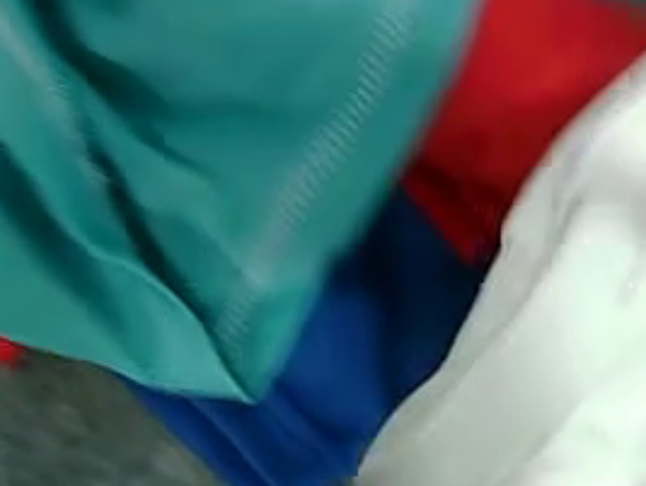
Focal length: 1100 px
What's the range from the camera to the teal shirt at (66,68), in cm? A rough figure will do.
25 centimeters.
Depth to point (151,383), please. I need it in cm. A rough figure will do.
24 centimeters.
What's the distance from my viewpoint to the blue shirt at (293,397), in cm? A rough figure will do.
26 centimeters.
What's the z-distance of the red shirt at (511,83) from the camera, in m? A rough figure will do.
0.24 meters.
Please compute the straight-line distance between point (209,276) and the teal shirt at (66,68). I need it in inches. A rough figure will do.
2 inches.
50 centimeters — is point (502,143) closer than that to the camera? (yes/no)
Yes.
